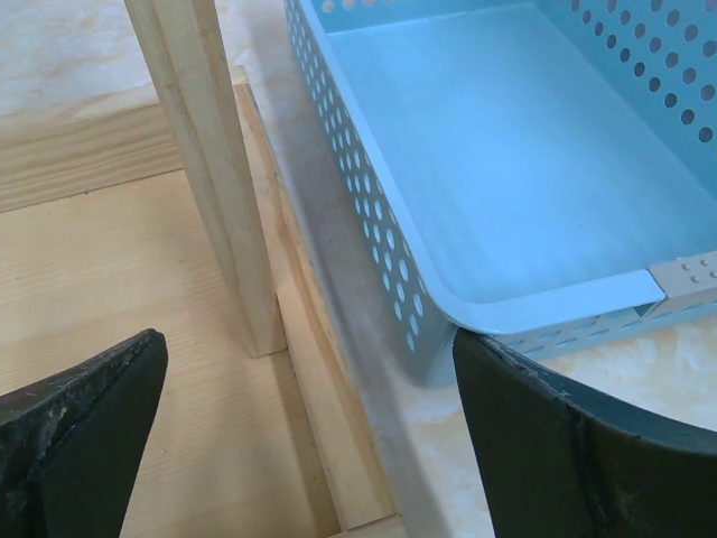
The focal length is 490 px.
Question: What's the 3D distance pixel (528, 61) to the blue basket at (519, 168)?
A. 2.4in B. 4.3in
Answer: B

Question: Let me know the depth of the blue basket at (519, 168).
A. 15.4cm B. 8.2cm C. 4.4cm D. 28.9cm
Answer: D

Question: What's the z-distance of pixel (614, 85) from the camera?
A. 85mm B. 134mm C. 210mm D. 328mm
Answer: D

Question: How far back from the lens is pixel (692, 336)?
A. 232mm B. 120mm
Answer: A

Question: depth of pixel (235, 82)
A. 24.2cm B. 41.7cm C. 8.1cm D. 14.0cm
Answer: A

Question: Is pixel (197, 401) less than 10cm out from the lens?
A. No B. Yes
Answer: A

